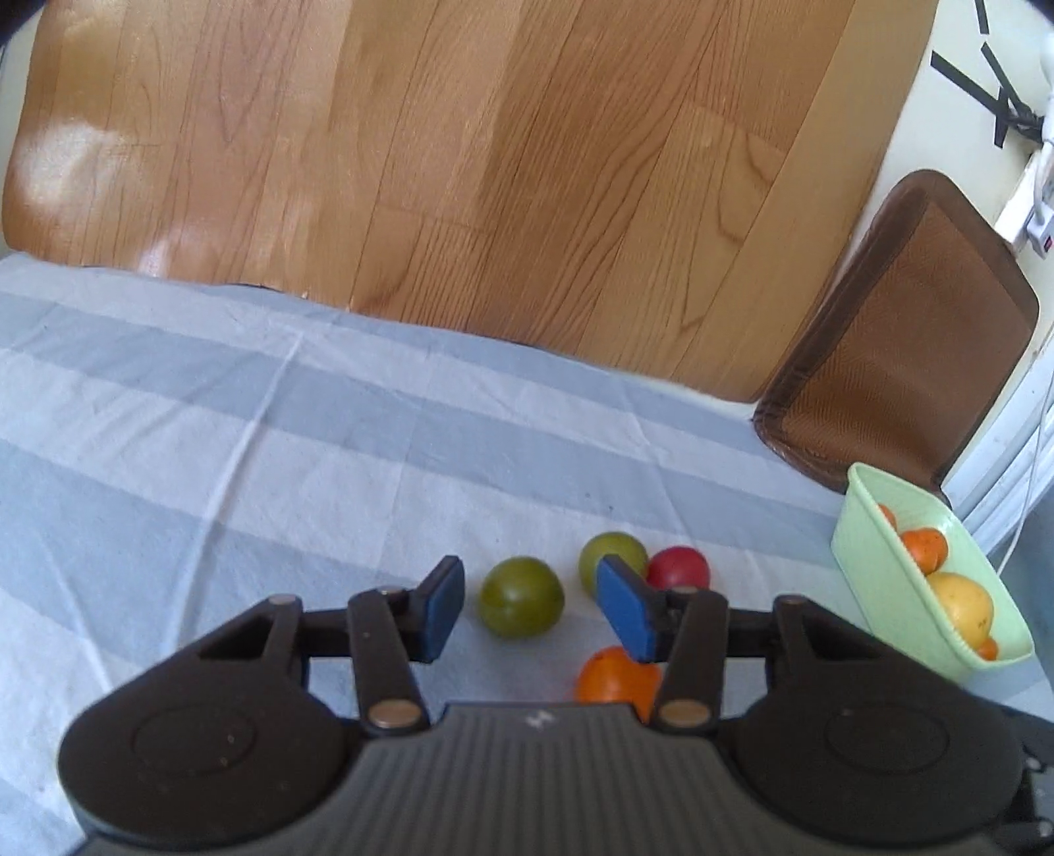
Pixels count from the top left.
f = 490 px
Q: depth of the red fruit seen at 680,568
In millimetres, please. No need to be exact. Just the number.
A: 188
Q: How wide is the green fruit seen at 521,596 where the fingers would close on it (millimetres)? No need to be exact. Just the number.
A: 29
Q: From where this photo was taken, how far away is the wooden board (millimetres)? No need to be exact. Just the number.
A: 287
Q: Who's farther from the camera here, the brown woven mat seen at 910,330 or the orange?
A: brown woven mat
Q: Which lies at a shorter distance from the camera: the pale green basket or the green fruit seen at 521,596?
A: green fruit
